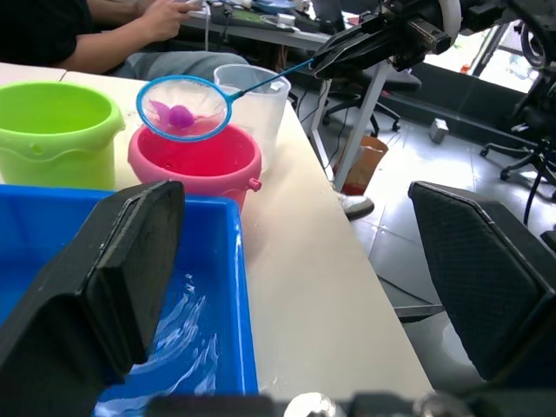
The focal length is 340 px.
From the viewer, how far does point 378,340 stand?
0.289 meters

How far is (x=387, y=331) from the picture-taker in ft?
0.975

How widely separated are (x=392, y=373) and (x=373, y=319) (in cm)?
5.0

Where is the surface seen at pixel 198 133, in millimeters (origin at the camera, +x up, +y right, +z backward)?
(64, -67, -286)

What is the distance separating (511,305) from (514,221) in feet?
0.054

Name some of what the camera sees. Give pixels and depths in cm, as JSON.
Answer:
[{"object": "seated person", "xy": [130, 35], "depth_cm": 85.2}]

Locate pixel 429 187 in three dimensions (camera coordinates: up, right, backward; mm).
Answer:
(6, 40, -89)

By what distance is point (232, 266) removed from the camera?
0.214 meters

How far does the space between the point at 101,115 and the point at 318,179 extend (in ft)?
0.891

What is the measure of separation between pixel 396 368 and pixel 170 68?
35.28 inches

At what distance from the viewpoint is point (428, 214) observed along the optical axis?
0.088 m

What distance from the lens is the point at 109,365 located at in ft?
0.209

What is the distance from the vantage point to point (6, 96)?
29.8cm

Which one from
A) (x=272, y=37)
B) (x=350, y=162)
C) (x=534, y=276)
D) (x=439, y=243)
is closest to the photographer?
(x=534, y=276)

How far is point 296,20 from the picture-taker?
3.463ft

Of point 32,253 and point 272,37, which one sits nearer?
point 32,253

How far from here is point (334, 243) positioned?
0.370 m

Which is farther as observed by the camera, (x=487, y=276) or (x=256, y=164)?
(x=256, y=164)
